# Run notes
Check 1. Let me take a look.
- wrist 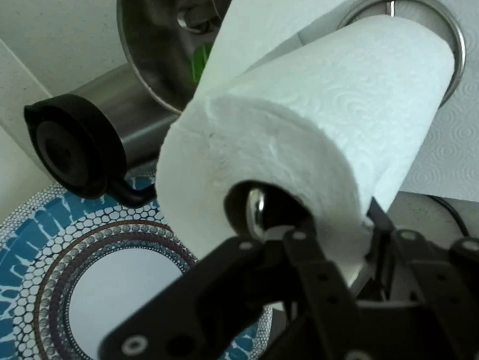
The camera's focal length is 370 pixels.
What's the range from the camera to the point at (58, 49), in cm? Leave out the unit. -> 64.1
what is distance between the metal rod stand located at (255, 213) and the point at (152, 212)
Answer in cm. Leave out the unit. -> 44.6
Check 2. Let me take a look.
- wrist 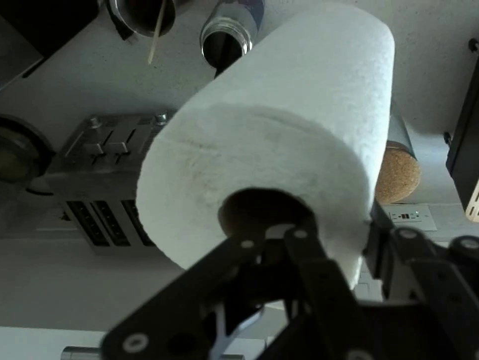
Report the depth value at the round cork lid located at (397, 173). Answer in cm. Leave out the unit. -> 55.0
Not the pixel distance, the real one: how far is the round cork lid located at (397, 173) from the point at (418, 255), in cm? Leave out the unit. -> 47.9
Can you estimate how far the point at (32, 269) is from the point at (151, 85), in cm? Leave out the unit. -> 53.9
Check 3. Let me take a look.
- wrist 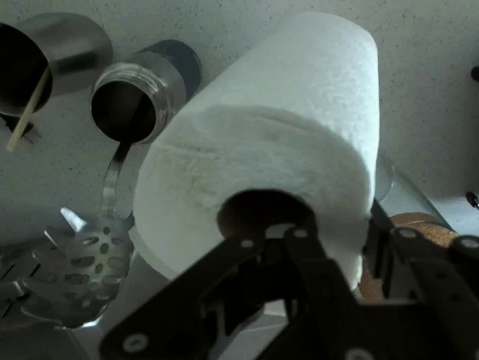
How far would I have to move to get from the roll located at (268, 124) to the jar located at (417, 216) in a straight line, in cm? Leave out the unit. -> 27.5
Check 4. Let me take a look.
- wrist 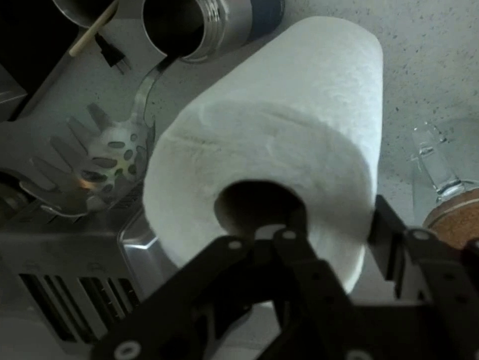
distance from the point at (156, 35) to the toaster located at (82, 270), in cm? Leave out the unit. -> 33.0
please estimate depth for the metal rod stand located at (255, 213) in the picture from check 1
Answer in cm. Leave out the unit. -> 15.6
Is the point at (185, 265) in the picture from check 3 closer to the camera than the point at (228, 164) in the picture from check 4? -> nope
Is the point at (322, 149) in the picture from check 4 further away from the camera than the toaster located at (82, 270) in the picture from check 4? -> nope
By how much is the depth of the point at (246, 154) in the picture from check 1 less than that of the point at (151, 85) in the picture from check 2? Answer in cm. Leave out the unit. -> 60.4
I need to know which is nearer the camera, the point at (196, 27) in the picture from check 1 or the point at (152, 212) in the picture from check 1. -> point at (196, 27) in the picture from check 1
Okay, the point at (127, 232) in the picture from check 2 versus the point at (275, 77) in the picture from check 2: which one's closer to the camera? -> point at (275, 77) in the picture from check 2
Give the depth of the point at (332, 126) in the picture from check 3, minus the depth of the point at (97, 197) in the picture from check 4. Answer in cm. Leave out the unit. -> -9.6
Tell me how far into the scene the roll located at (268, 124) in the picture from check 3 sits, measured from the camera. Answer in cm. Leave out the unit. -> 13.5
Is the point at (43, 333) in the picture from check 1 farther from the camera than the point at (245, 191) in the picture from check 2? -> yep
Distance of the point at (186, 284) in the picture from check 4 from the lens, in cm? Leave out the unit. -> 10.1
